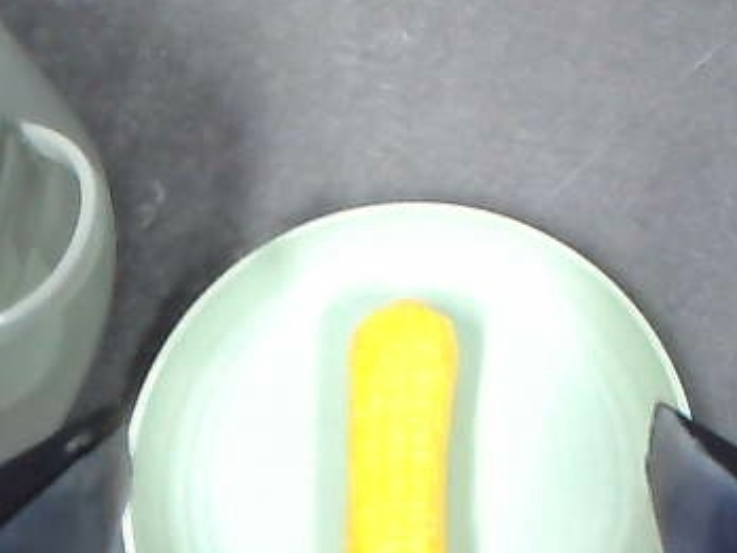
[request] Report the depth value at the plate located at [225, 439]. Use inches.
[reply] 14.4 inches
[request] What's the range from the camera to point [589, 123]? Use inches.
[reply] 16.2 inches
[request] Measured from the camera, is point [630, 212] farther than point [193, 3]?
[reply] No
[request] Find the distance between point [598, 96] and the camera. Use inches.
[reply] 16.4 inches
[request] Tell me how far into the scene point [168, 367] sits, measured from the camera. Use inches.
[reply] 14.1 inches
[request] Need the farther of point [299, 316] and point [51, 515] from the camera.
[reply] Point [299, 316]
